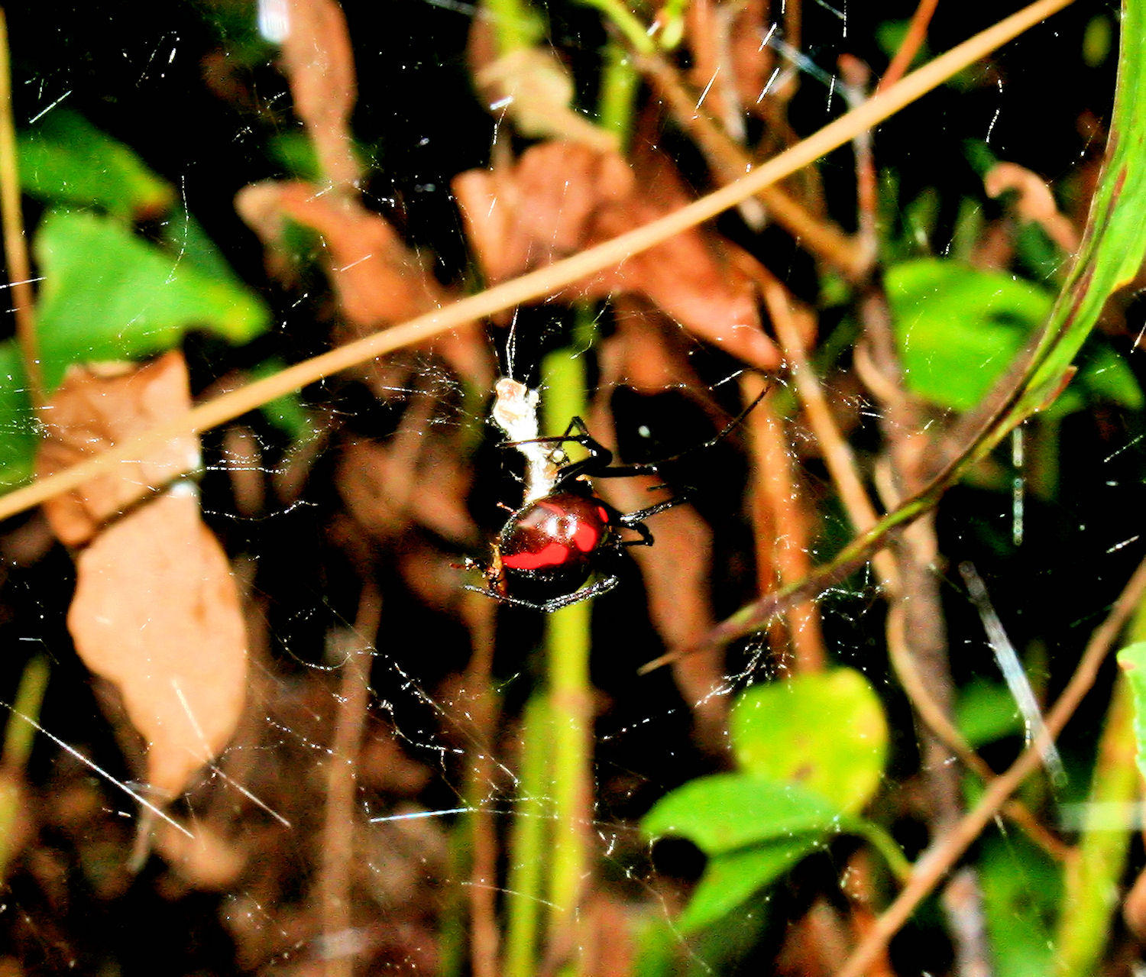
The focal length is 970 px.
1. The green stem @ 568,683 — how wide is it in reality? Answer in centimeters.
0.4 centimetres
